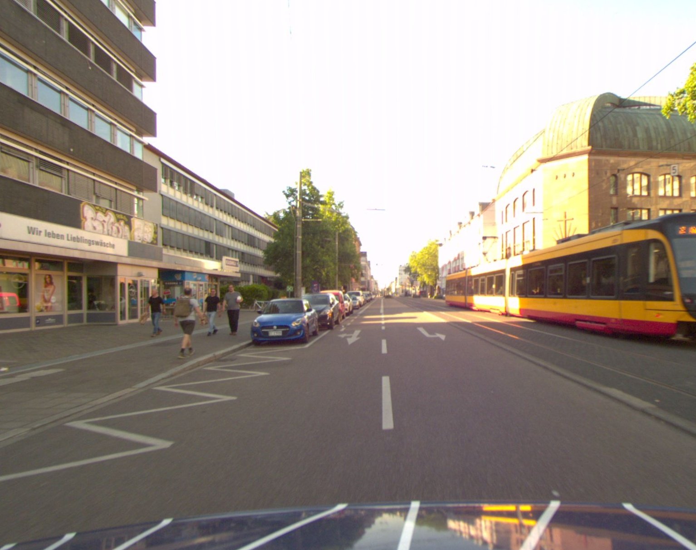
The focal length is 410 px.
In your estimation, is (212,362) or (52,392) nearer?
(52,392)

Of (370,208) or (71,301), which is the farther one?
(370,208)

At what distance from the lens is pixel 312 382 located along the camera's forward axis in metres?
8.11

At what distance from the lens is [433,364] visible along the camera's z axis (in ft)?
30.2

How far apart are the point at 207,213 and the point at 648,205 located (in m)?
51.4

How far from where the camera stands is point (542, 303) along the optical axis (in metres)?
16.0

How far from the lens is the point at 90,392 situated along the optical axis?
8149 millimetres

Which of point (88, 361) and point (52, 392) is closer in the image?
point (52, 392)

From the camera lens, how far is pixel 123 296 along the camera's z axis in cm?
2318

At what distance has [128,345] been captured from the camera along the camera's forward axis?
14360 millimetres

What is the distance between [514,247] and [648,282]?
47164 millimetres

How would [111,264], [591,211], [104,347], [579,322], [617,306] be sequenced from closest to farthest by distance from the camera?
[617,306]
[579,322]
[104,347]
[111,264]
[591,211]

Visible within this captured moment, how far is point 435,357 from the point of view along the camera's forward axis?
33.1ft

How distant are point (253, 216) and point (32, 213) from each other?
58.5 meters

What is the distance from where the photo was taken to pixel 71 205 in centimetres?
1846

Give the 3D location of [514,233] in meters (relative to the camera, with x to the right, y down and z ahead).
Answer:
(23.02, -5.72, 53.70)

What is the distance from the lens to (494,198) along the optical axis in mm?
61909

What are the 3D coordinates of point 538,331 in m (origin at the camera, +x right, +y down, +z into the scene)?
(7.22, 2.14, 14.44)

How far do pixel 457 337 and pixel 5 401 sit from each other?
11225 millimetres

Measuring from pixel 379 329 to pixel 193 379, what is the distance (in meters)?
10.2

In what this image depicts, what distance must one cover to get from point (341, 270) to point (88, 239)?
43.4m

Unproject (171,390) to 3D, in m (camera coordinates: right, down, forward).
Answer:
(-3.20, 2.19, 8.34)

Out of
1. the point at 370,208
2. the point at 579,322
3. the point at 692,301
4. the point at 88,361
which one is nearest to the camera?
the point at 692,301
